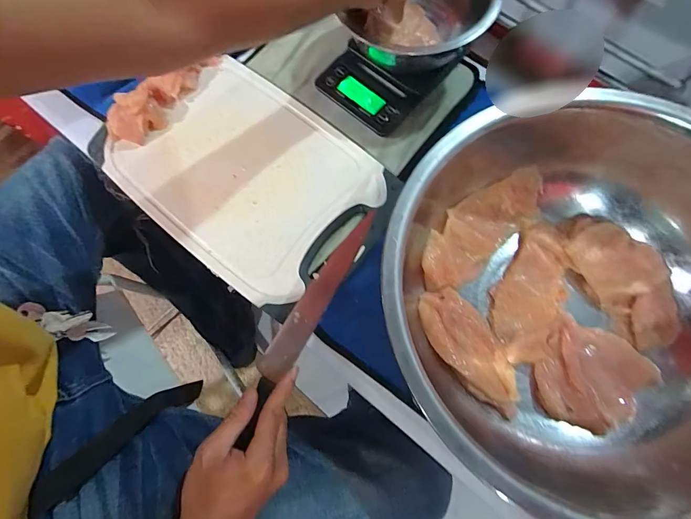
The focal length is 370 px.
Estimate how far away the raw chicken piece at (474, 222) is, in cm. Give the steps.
Endpoints: (538, 170), (425, 287)
Physical span ≈ 18.4 cm
Span in the image = sqrt((538 - 425)^2 + (287 - 170)^2) = 163 px
Distance = focal length * physical span / span in the image = 370 * 18.4 / 163 = 41.8 cm
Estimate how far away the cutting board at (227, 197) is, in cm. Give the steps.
Endpoints: (106, 139), (294, 302)
Physical span ≈ 31.4 cm
Span in the image = sqrt((294 - 106)^2 + (302 - 139)^2) = 249 px
Distance = focal length * physical span / span in the image = 370 * 31.4 / 249 = 46.7 cm
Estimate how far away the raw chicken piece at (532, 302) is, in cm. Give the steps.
Endpoints: (557, 237), (505, 351)
Physical span ≈ 13.8 cm
Span in the image = sqrt((557 - 505)^2 + (351 - 237)^2) = 125 px
Distance = focal length * physical span / span in the image = 370 * 13.8 / 125 = 40.8 cm
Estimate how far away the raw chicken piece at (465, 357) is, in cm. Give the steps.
Endpoints: (420, 296), (515, 410)
Physical span ≈ 15.6 cm
Span in the image = sqrt((515 - 420)^2 + (410 - 296)^2) = 148 px
Distance = focal length * physical span / span in the image = 370 * 15.6 / 148 = 39.0 cm
